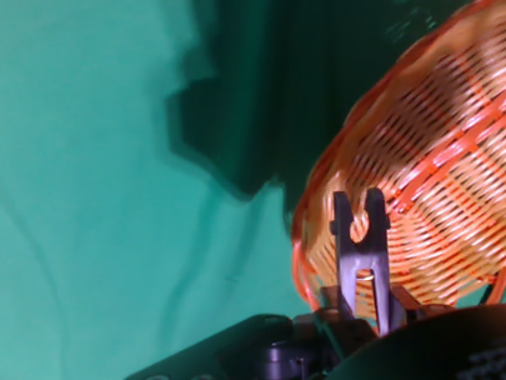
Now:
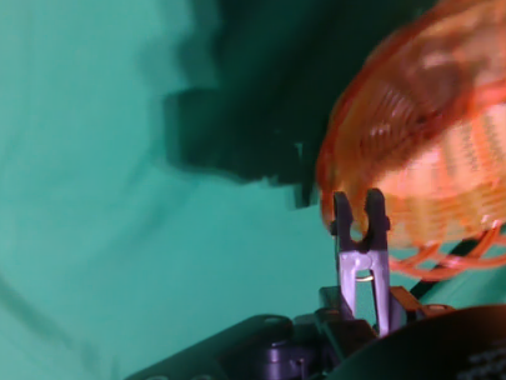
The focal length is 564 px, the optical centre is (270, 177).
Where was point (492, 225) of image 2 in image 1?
[502, 265]
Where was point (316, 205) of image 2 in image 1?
hidden
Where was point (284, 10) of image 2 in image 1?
[230, 165]
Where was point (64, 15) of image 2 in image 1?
[63, 238]
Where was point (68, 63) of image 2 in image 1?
[80, 269]
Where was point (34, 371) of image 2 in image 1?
out of view
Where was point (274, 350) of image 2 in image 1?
moved
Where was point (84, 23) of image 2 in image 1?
[79, 237]
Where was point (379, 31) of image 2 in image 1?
[320, 146]
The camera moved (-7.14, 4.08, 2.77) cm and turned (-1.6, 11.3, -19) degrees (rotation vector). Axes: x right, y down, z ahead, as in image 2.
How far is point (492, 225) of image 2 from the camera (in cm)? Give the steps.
Match in image 1: (502, 265)
Lens distortion: small
Without the rotation = (502, 265) rotated by (1.6, -11.3, 19) degrees = (346, 294)
Parallax in x = 346 − 492 = -146 px
Pixels from centre = 346 − 270 = 76 px
Depth = (focal length × move right − pixels from centre × move ahead) ÷ parallax = (564 × (-7.14) − 76 × 2.77) ÷ (-146) = (-4026.96 − 210.52) ÷ (-146) = -4237.48 ÷ (-146) = 29.0 cm
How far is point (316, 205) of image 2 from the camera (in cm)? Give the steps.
Match in image 1: hidden, so can't triangulate
Depth ≈ 28.8 cm
